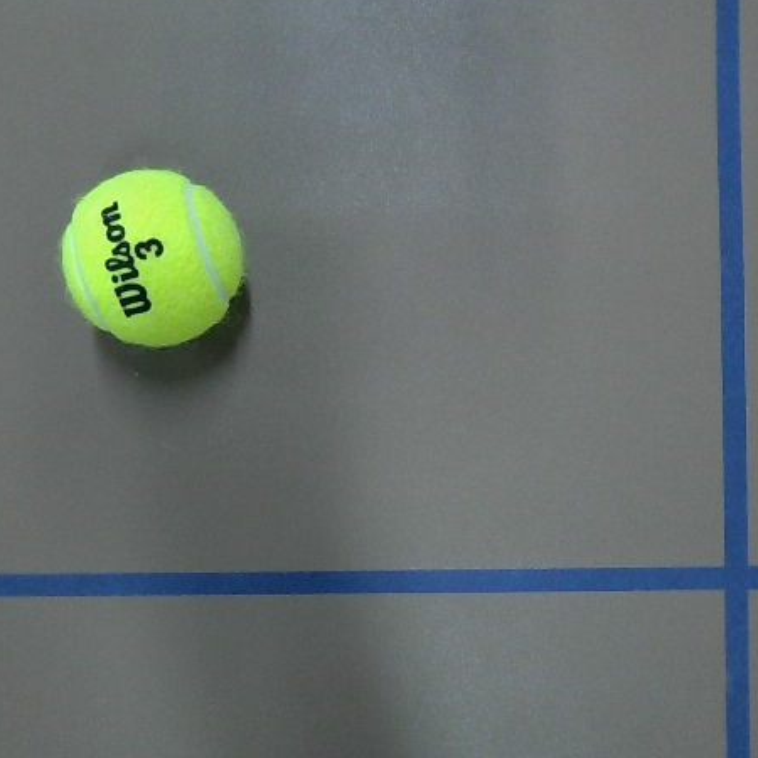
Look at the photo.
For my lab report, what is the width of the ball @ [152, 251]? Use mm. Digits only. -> 65
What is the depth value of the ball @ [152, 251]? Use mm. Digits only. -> 278
